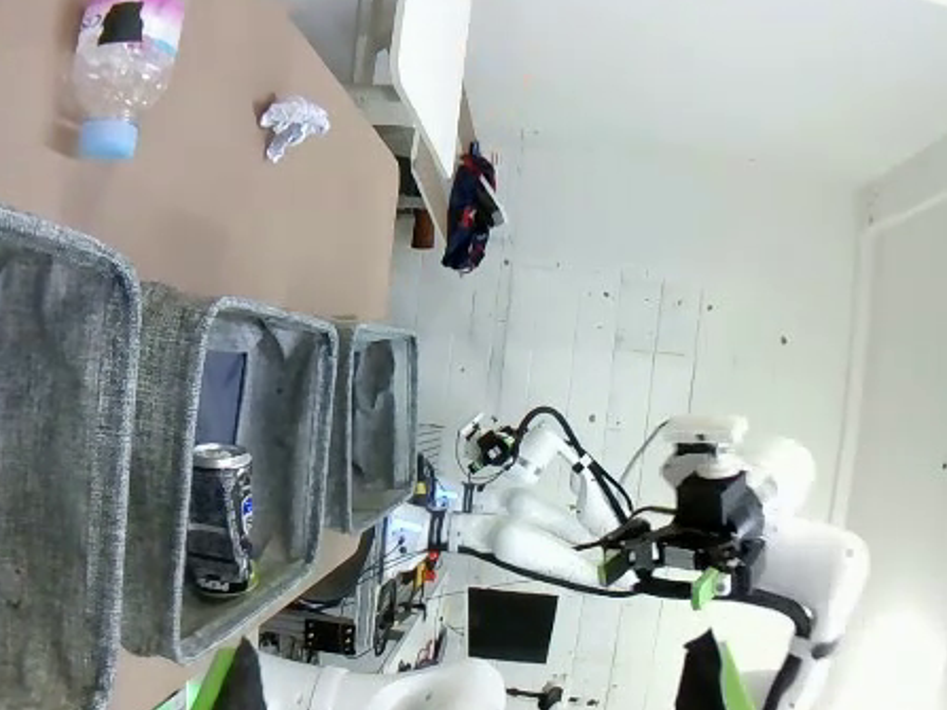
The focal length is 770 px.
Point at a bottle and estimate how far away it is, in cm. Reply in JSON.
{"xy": [132, 18], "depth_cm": 33.5}
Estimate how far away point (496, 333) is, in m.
3.854
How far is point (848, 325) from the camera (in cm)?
355.5
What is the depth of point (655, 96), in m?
3.017
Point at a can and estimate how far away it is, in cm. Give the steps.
Location: (221, 467)
Edge pixels: (220, 444), (220, 596)
Size in the image = 596 − 444 = 152 px
Actual size ≈ 11.8 cm
Distance from the camera = focal length × actual size / size in the image = 770 × 11.8 / 152 = 59.8 cm
